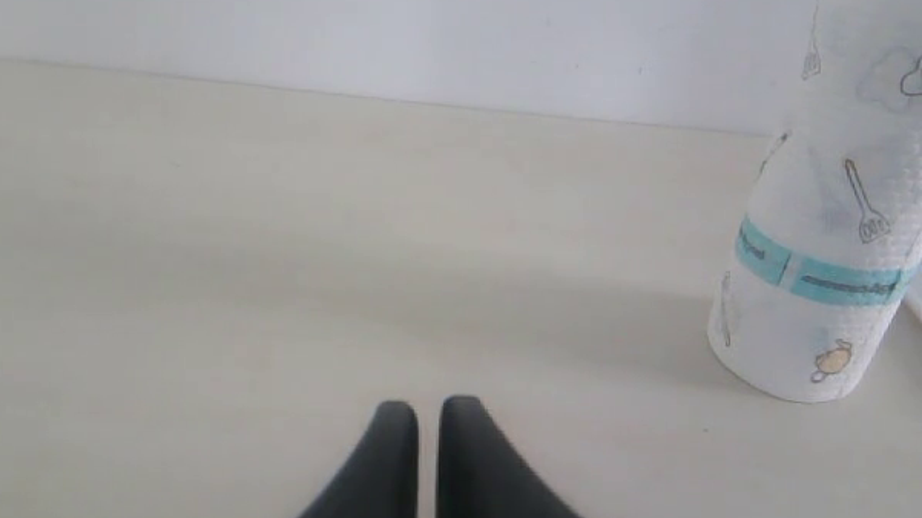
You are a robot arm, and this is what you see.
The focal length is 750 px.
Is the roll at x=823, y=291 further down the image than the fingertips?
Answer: No.
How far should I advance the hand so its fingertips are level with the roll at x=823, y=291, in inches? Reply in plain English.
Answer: The approach-axis offset between the TCP and the roll at x=823, y=291 is 9.0 inches.
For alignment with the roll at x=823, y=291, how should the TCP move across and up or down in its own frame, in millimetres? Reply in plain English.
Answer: The in-plane displacement from the gripper axis to the roll at x=823, y=291 amounts to 181 millimetres right and 54 millimetres down.
